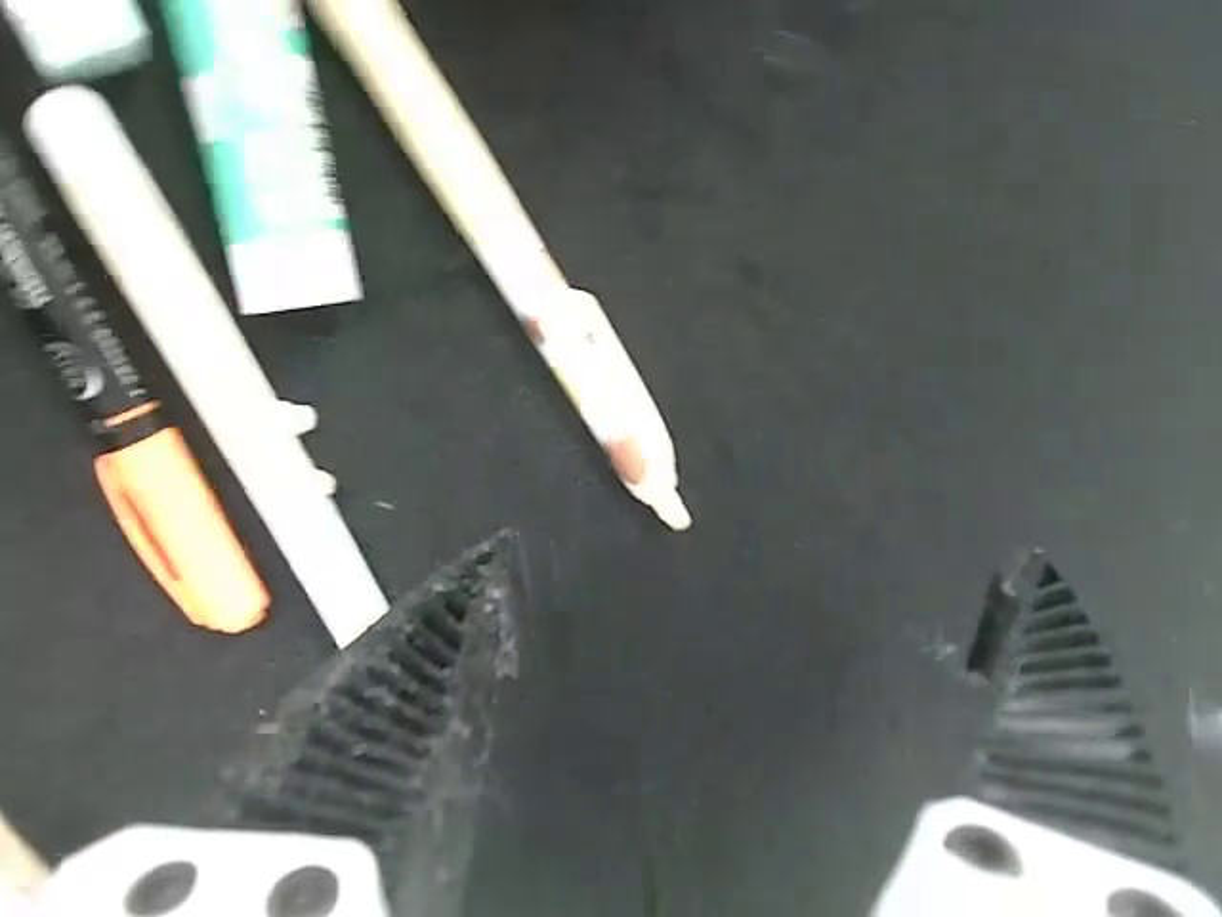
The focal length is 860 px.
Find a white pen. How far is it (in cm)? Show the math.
Position in the image: (191, 346)
Opposite edges: (176, 380), (244, 338)
Span in the image = √((244 − 176)² + (380 − 338)²) = 80 px
Actual span ≈ 1.5 cm
Depth = focal length × actual span / span in the image = 860 × 1.5 / 80 = 16.1 cm
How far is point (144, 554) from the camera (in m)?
0.165
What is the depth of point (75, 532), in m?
0.161
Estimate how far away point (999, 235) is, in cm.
24.0
